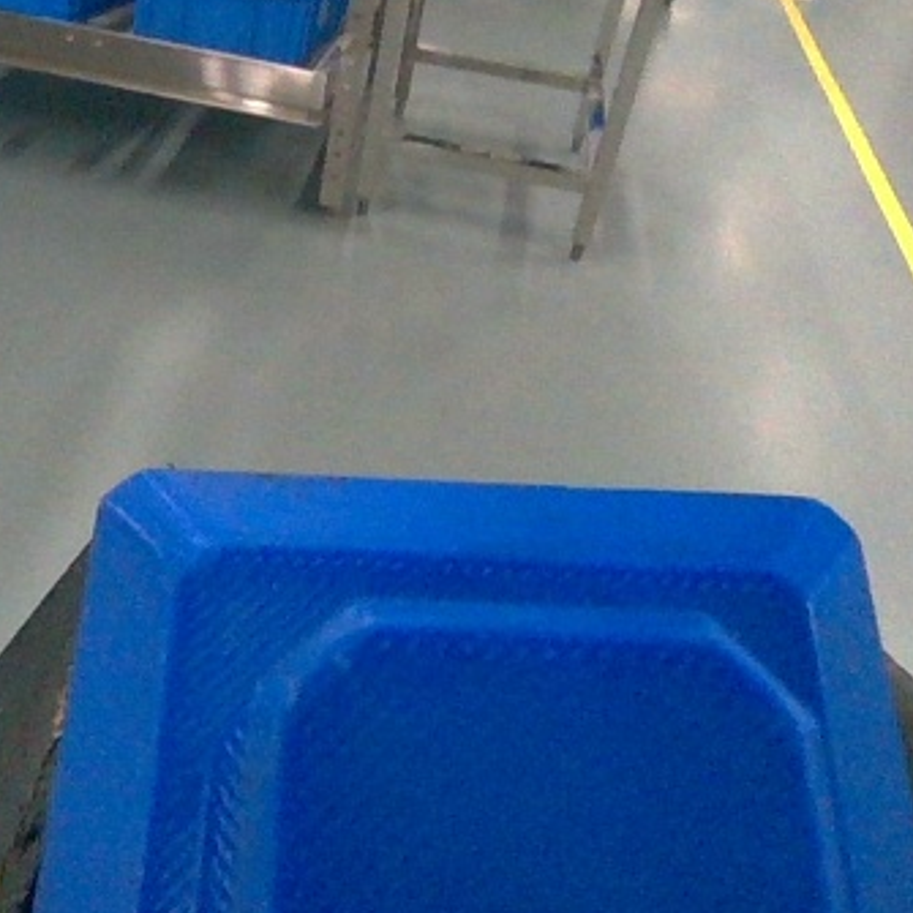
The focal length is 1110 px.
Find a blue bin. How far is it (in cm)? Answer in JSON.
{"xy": [401, 701], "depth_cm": 6.1}
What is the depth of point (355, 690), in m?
0.061
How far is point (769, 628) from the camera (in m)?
0.065
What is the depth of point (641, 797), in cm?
6.1
